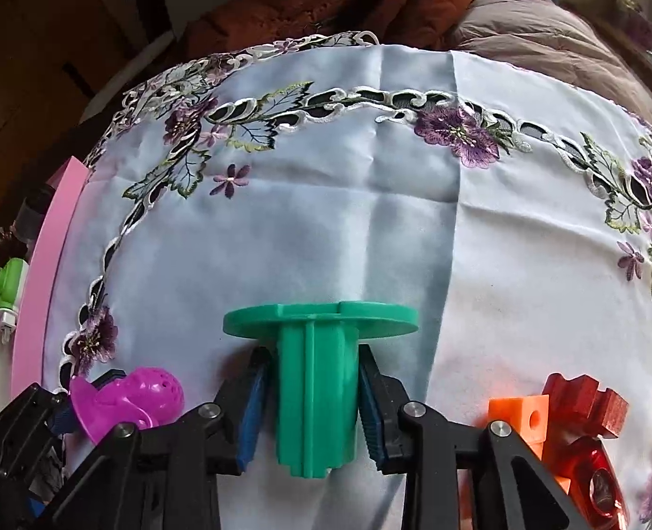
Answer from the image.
Q1. Say the depth of the spot at column 189, row 227. Round it.
A1. 6 inches

Q2. What's the range from the camera to the spot at column 428, row 299? Round it.
A2. 5 inches

Q3. How far does the spot at column 361, row 216 lie from the point of view of this shot? Round it.
A3. 6 inches

Q4. distance from camera to the spot at column 367, row 169? Round it.
A4. 6 inches

Q5. Tell me the distance from the camera to the spot at column 409, row 381. Round it.
A5. 4 inches

